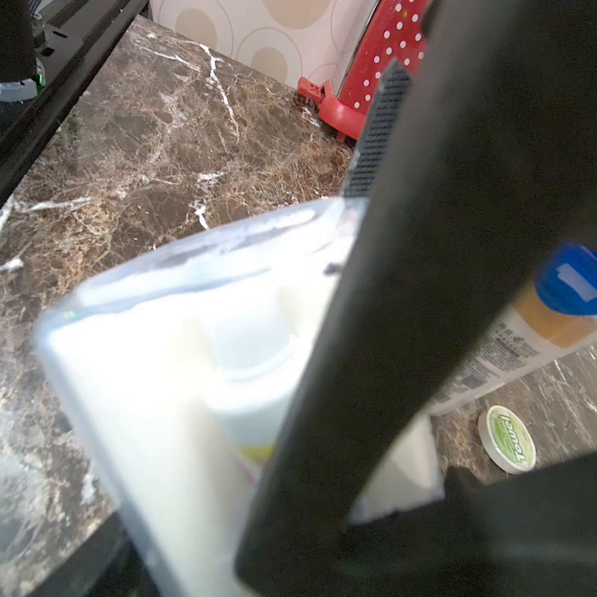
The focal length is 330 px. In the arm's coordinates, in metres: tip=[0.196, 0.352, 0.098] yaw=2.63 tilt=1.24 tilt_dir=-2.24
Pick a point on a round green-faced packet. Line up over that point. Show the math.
Round green-faced packet: at (507, 439)
Going straight down, the gripper lands at: (228, 537)
Offset right in the picture: about 0.200 m
Offset up in the picture: about 0.072 m
Picture right, in the arm's axes = (cos(yaw), sin(yaw)) = (cos(2.63), sin(2.63)) = (-0.872, 0.490)
Picture up, in the arm's axes = (-sin(yaw), cos(yaw)) = (-0.490, -0.872)
Move = offset right * picture right + offset up * picture up = 0.200 * (-0.872, 0.490) + 0.072 * (-0.490, -0.872) = (-0.210, 0.035) m
Target = tip + move = (0.196, 0.352) + (-0.210, 0.035) = (-0.014, 0.387) m
Length of the move = sqrt((-0.210)^2 + 0.035^2) = 0.213 m
Already lined up (within 0.02 m)? 0.213 >= 0.02, so no
